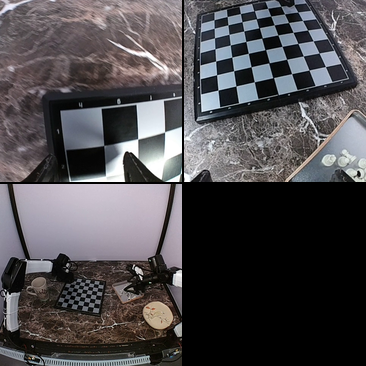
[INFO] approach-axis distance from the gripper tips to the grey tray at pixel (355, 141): 0.136 metres
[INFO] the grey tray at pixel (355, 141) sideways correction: right by 0.133 metres
